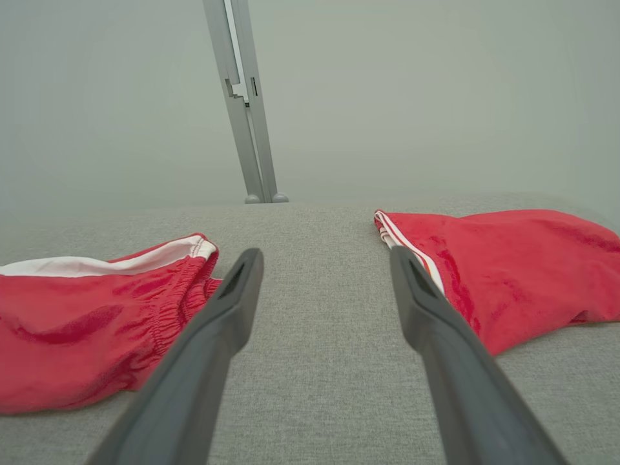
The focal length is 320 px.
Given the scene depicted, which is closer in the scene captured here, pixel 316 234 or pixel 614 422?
pixel 614 422

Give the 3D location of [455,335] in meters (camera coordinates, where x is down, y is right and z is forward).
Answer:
(0.024, 0.034, 0.073)

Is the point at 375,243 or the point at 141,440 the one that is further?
the point at 375,243

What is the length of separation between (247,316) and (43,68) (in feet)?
2.87

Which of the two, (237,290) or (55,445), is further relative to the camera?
(55,445)

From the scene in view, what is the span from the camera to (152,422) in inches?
2.18

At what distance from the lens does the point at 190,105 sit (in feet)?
2.24

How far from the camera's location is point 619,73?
57.4cm

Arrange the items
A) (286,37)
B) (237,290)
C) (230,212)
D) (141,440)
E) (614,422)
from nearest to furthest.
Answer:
(141,440) → (237,290) → (614,422) → (230,212) → (286,37)

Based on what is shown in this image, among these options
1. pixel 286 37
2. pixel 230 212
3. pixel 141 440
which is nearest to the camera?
pixel 141 440

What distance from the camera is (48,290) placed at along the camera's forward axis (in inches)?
12.04

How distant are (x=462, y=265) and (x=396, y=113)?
0.47 meters

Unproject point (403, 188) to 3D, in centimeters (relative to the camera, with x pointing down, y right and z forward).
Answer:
(-10.4, 22.3, 74.6)

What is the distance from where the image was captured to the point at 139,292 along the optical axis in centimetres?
26.9

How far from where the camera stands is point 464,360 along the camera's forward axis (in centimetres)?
6.7

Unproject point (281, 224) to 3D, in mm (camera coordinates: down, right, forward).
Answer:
(-10, -35, 408)

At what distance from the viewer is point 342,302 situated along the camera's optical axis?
282 mm

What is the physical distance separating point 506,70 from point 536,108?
0.354ft

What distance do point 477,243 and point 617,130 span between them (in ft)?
2.07

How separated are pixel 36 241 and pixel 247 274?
488mm

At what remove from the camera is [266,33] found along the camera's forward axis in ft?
1.96

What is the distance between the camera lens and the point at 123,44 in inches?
24.56

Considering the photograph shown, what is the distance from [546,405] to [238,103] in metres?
0.68
